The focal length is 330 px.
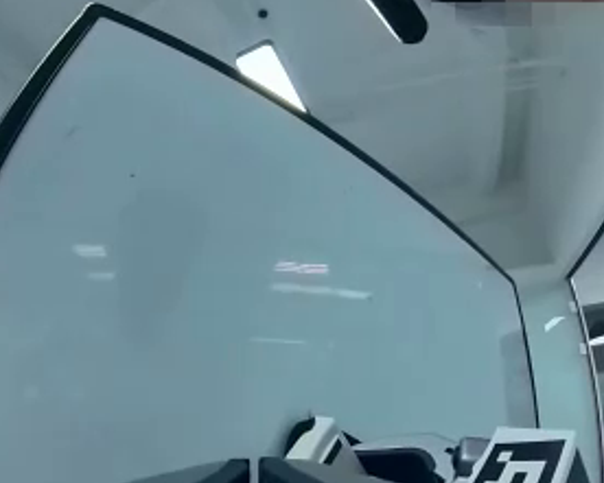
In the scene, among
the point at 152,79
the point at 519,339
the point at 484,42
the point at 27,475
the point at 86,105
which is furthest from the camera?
the point at 484,42

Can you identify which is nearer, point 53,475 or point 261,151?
point 53,475

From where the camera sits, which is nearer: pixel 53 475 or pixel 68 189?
pixel 53 475

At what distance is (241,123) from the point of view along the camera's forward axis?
0.391 m

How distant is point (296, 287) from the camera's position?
33.5 cm

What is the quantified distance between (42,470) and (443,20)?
255.9 centimetres

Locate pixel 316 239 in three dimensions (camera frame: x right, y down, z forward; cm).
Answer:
(1.7, -0.3, 39.0)

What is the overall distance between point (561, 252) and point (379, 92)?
2.004 m

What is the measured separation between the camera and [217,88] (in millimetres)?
393

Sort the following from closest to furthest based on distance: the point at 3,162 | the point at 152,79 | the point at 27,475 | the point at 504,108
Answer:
1. the point at 27,475
2. the point at 3,162
3. the point at 152,79
4. the point at 504,108

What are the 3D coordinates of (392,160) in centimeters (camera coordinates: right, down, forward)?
(77.5, -69.9, 285.3)

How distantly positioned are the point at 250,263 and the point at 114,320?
0.452 feet

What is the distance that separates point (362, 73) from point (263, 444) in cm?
240.9

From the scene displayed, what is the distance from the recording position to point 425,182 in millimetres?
3059

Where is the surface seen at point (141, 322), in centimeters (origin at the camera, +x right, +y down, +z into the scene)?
(-11.7, 5.7, 21.6)

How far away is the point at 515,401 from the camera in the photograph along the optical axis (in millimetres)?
679

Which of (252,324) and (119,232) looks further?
(252,324)

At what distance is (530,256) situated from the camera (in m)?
2.798

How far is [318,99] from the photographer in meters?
2.359

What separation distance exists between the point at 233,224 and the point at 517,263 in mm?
3241

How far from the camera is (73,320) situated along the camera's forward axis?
0.184 meters

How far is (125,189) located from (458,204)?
3491 mm

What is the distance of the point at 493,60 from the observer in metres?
2.099
